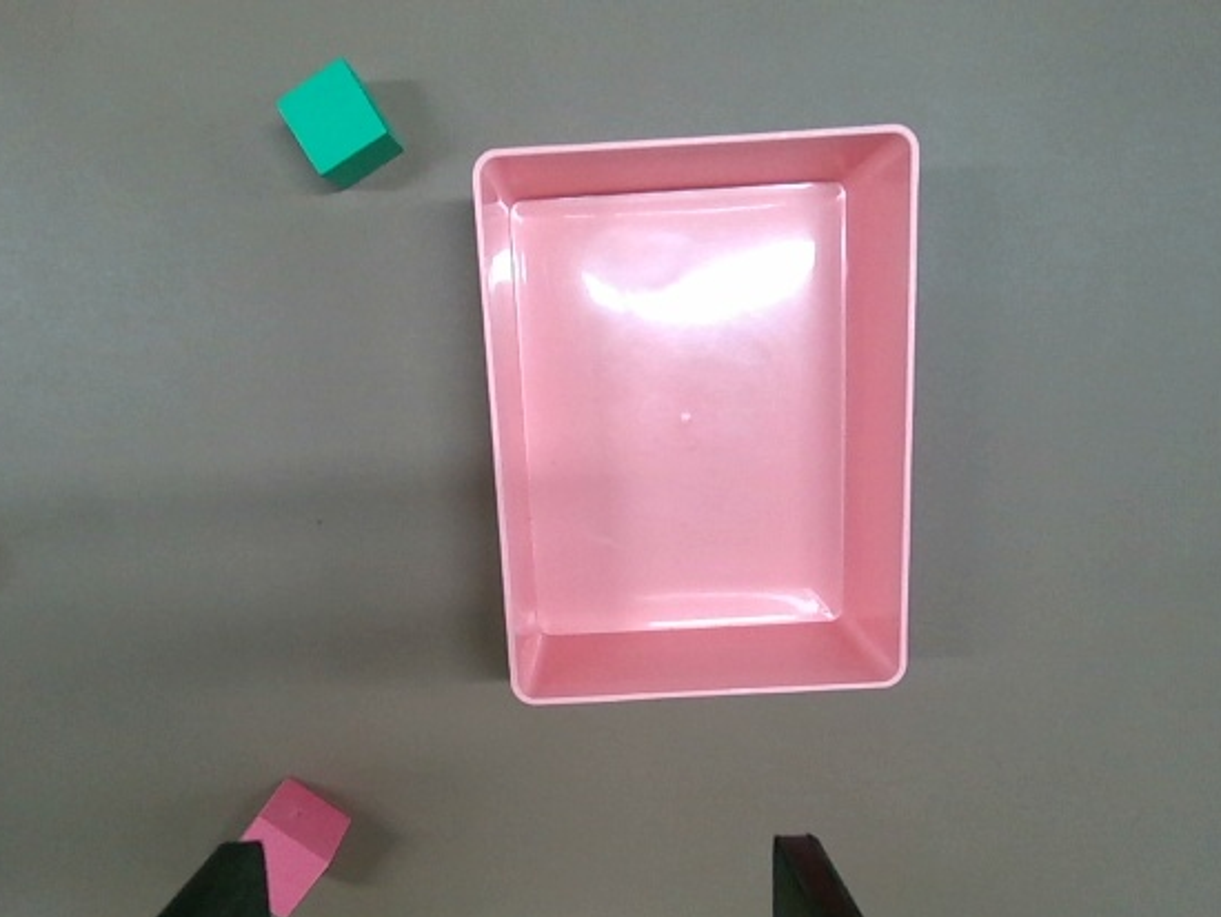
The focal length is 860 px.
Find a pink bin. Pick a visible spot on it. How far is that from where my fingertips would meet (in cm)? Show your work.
Where the fingertips would meet: at (521, 849), depth ~ 16.4 cm
Pink bin: at (873, 400), depth ~ 53.8 cm
Ahead = object depth - fingertip depth = 53.8 - 16.4 = 37.4 cm
Right of the fingertips ~ 19.6 cm
Down from the fingertips ~ -14.5 cm
Straight-line distance = sqrt(ahead**2 + right**2 + down**2) = sqrt(37.4**2 + 19.6**2 + (-14.5)**2) = 44.6 cm
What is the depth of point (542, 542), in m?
0.610
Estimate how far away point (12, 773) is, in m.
0.657
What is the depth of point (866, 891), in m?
0.668
